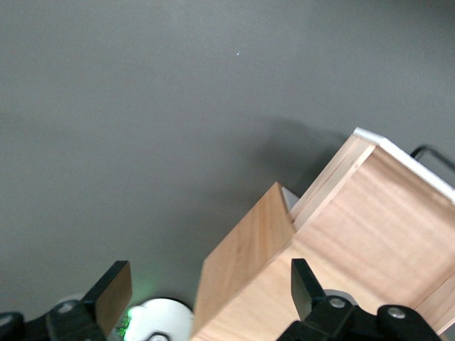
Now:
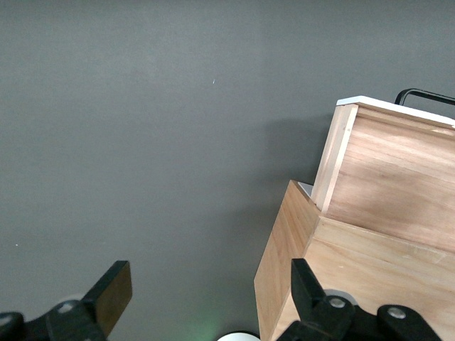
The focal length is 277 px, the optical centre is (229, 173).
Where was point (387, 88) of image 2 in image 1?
[405, 129]
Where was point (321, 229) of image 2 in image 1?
[290, 252]
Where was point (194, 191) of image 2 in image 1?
[177, 158]
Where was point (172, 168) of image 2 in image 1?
[162, 126]
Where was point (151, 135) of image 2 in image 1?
[151, 84]
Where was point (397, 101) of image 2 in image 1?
[413, 154]
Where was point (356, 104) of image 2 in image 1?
[374, 145]
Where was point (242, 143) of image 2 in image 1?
[243, 128]
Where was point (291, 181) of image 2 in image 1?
[276, 183]
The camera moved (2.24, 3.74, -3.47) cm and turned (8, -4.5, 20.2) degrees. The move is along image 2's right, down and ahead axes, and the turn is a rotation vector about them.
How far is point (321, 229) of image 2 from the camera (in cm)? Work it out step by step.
In image 1: (290, 252)
Lens distortion: small
With the camera's turn undone = (290, 252) rotated by (-8, 4.5, -20.2) degrees = (349, 265)
Parallax in y = 265 − 229 = 36 px
Pixels from centre = 265 − 173 = 92 px
Depth = (focal length × move down − pixels from centre × move ahead) / parallax = (277 × 3.74 − 92 × (-3.47)) / 36 = (1035.98 − (-319.24)) / 36 = 1355.22 / 36 = 37.6 cm
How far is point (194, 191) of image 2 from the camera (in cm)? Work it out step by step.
In image 1: (177, 158)
Lens distortion: small
With the camera's turn undone = (177, 158) rotated by (-8, 4.5, -20.2) degrees = (203, 211)
Parallax in y = 211 − 191 = 20 px
Pixels from centre = 211 − 173 = 38 px
Depth = (focal length × move down − pixels from centre × move ahead) / parallax = (277 × 3.74 − 38 × (-3.47)) / 20 = (1035.98 − (-131.86)) / 20 = 1167.84 / 20 = 58.4 cm
